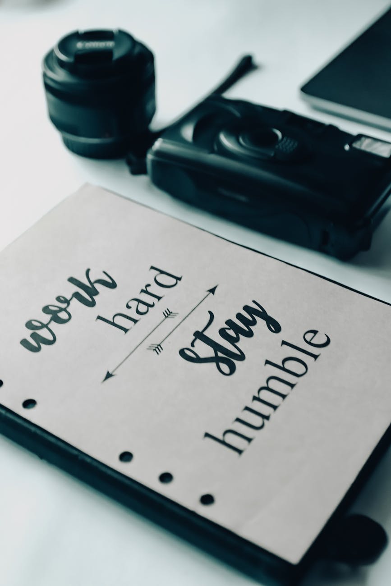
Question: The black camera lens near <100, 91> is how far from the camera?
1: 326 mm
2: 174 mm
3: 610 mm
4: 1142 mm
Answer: 3: 610 mm

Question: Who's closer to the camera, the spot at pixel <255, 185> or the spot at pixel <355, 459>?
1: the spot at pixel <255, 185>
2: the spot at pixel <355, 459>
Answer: 2: the spot at pixel <355, 459>

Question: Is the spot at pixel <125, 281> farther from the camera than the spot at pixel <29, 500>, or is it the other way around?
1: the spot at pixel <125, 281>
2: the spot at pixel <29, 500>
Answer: 1: the spot at pixel <125, 281>

